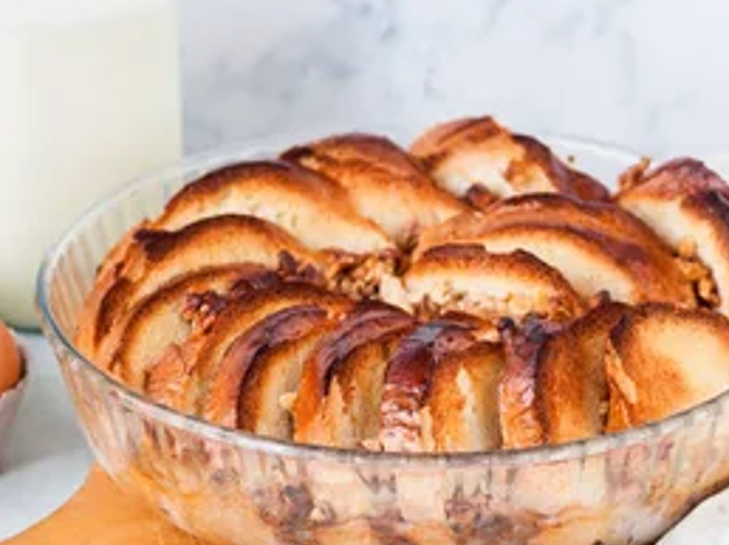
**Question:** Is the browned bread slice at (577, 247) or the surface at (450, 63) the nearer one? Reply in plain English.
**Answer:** The browned bread slice at (577, 247) is nearer.

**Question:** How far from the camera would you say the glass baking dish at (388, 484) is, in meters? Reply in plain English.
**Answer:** I'd estimate 1.14 m.

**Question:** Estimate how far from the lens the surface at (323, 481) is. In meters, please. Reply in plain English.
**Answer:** Roughly 1.14 m from the viewpoint.

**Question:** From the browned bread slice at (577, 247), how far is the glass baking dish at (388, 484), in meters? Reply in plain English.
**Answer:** That's roughly 0.14 m.

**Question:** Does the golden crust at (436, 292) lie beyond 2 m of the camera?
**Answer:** No

